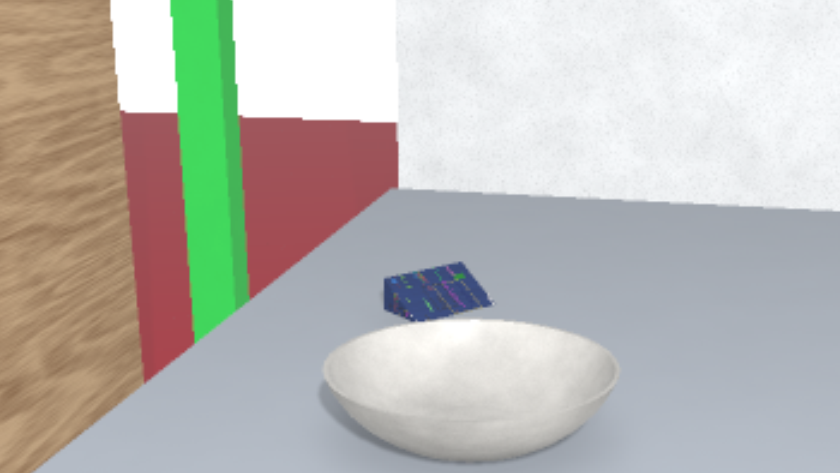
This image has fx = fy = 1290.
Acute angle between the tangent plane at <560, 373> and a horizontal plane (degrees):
48°
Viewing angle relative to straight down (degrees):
75°
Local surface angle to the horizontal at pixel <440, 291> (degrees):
30°
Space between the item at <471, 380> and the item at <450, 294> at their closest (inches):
5.6 in
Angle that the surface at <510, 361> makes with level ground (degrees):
47°
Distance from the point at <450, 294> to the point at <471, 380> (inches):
8.2 in
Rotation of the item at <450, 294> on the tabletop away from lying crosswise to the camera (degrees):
37°
